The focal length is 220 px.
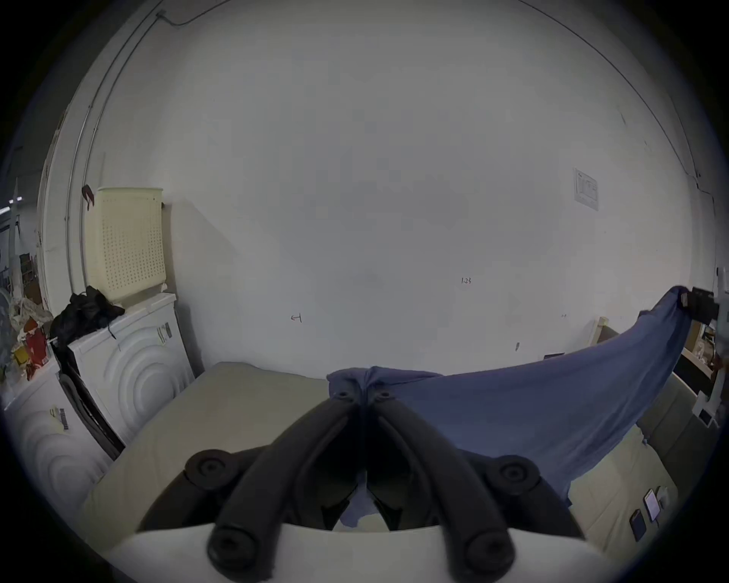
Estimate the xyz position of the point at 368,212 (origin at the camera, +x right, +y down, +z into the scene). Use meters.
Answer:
(0.012, -0.273, 0.703)

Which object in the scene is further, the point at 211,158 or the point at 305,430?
the point at 211,158

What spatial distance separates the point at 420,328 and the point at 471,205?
500 millimetres

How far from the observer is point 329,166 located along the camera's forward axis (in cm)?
66.2

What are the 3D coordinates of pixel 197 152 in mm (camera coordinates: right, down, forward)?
(-768, -641, 647)

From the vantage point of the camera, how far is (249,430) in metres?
0.542

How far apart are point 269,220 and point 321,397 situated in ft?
2.320

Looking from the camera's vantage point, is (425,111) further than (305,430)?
Yes

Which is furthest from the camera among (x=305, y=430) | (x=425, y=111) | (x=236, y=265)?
(x=236, y=265)

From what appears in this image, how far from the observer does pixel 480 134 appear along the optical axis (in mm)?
584

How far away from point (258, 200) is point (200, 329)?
0.724 m

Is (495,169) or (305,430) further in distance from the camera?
(495,169)

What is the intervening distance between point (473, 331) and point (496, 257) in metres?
0.311

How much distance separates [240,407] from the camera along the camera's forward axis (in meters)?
0.629

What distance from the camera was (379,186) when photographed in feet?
2.214

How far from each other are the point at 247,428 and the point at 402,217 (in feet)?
2.902

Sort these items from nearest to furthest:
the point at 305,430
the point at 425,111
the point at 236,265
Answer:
1. the point at 305,430
2. the point at 425,111
3. the point at 236,265

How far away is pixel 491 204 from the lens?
662mm

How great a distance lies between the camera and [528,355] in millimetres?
823

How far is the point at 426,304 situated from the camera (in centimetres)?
78.2

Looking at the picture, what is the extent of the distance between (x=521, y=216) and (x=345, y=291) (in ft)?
2.457

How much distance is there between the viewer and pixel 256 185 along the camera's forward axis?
690 mm

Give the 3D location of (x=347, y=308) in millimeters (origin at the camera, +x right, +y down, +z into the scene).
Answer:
(-64, 61, 805)
